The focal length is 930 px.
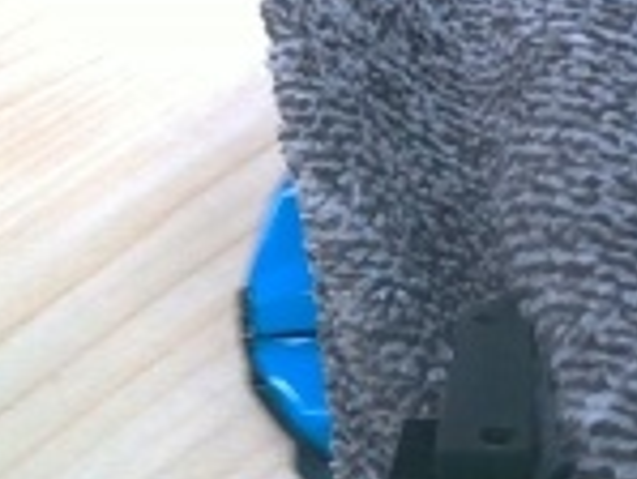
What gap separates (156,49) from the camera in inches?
7.92

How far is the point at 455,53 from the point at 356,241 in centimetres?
2.5

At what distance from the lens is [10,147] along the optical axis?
195mm

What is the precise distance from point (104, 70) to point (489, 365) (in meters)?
0.139

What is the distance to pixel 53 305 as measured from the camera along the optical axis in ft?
0.574

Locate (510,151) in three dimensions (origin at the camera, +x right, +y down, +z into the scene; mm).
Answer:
(20, -9, 98)

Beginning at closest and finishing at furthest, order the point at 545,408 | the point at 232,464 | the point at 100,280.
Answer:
the point at 545,408
the point at 232,464
the point at 100,280

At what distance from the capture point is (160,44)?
0.201 metres

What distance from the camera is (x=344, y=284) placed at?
0.100 m

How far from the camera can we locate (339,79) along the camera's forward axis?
0.363 ft

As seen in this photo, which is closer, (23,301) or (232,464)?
(232,464)

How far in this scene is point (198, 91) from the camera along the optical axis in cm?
19.4

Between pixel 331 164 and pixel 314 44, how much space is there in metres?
0.017

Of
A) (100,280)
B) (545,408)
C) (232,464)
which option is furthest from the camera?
(100,280)

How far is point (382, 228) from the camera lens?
4.00 inches

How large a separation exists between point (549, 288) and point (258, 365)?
0.215 feet

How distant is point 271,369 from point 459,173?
0.053 meters

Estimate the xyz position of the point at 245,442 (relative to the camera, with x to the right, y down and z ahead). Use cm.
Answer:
(-1.1, 3.3, 15.4)

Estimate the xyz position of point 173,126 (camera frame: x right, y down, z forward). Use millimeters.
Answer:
(-26, -21, 190)

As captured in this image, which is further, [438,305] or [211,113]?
[211,113]

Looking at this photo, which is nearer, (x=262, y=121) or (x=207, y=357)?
(x=207, y=357)

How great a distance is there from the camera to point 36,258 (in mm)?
181
